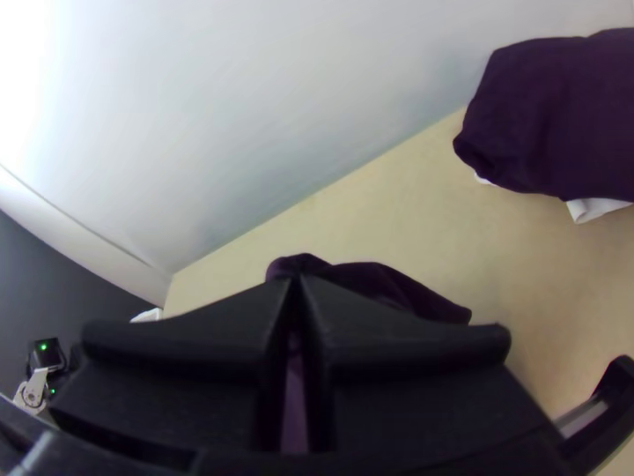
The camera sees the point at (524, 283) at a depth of 0.248 m.
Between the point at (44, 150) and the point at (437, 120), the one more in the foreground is the point at (437, 120).
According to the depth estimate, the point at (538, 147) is 0.214 m from the camera.
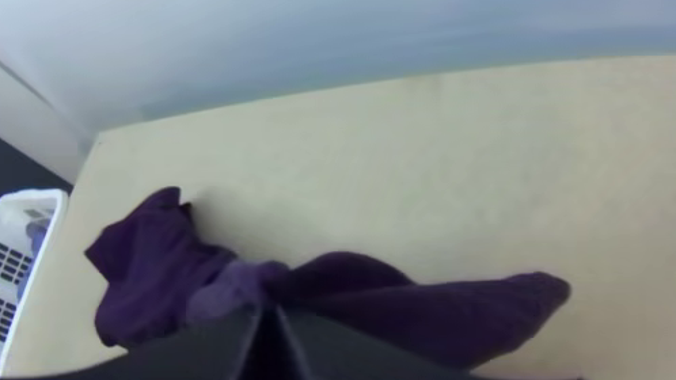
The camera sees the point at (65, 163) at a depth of 1.367 m.
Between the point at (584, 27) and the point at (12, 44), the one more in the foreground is the point at (584, 27).
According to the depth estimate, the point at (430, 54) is 0.613 m from the camera.
